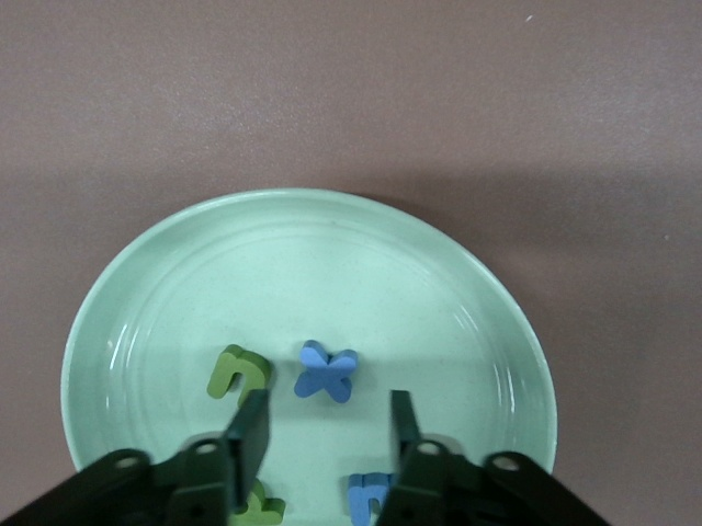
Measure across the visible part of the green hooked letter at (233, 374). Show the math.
Actual size ≈ 2.4 cm
Opposite edges: (214, 367), (265, 387)
Apparent size = sqrt((265 - 214)^2 + (387 - 367)^2) = 55 px
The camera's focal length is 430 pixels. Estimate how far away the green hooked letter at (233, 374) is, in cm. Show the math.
Distance from the camera = focal length * actual size / apparent size = 430 * 2.4 / 55 = 18.8 cm
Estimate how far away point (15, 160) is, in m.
0.178
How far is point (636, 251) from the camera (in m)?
0.171
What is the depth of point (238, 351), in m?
0.185
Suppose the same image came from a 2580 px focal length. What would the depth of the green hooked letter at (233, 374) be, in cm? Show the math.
Distance from the camera = focal length * actual size / apparent size = 2580 * 2.4 / 55 = 112.6 cm
